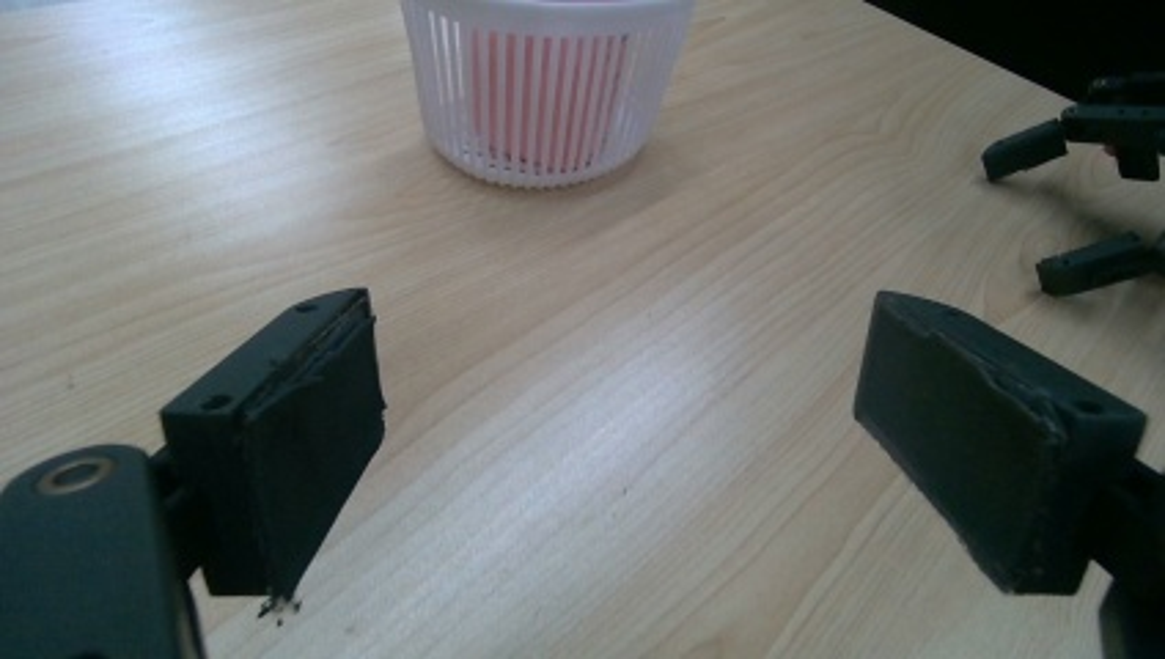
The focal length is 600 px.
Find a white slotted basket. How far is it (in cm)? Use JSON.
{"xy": [545, 72], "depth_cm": 25.1}
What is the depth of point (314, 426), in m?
0.08
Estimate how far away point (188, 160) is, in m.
0.29
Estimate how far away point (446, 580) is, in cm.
18.7
